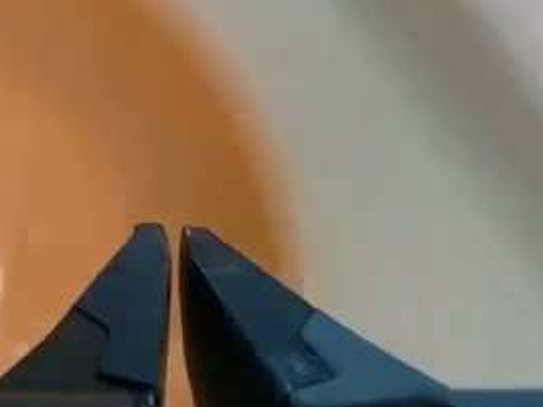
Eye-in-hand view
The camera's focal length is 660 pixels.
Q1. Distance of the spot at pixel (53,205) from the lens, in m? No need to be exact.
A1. 0.20 m

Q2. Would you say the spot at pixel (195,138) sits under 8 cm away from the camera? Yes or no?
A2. no

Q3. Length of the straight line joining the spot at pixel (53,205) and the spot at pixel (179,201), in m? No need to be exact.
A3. 0.04 m

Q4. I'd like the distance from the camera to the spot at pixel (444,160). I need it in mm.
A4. 213 mm

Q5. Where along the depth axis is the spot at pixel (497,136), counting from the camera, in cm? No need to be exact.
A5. 21 cm

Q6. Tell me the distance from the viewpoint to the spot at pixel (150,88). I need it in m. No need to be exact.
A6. 0.20 m

